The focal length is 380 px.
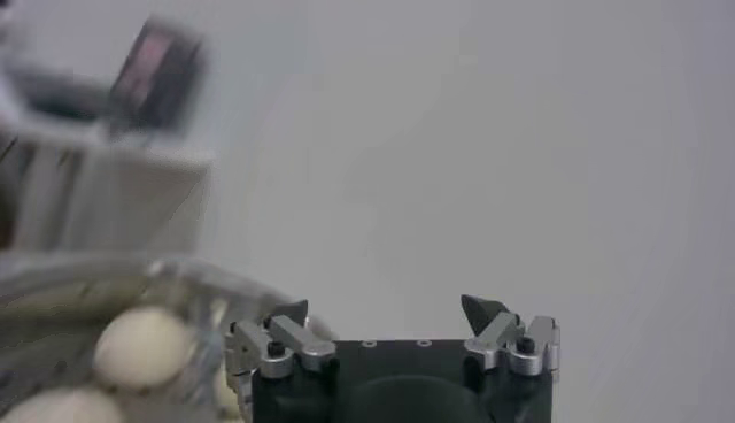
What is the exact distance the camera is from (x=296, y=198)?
0.73 meters

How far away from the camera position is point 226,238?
0.83m

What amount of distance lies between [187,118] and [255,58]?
274 mm

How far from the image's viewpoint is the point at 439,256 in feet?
1.80

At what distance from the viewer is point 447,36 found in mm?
588

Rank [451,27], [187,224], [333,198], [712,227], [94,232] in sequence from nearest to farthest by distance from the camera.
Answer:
[712,227], [451,27], [333,198], [187,224], [94,232]

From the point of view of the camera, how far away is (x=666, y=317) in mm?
393

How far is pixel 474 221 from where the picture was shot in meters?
0.53

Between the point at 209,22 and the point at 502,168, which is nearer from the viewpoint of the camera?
the point at 502,168

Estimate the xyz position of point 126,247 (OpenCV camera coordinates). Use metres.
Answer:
(-0.716, 0.086, 1.104)

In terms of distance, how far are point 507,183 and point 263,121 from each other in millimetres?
537

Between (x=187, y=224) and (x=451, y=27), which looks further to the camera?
(x=187, y=224)

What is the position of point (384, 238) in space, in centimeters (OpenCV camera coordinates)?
(2.2, 3.2, 60.6)

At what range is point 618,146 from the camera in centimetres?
43.9

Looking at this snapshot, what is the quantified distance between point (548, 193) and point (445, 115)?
0.634 ft

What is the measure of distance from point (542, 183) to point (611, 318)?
176 millimetres

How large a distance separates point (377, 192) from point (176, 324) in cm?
35.7

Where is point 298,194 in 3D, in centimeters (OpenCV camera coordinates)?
(-13.9, -4.5, 72.7)

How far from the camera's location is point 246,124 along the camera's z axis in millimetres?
843

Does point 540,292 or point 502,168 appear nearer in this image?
point 540,292

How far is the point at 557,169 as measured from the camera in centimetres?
47.3

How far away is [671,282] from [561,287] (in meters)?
0.11

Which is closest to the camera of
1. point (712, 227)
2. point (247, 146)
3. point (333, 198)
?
point (712, 227)
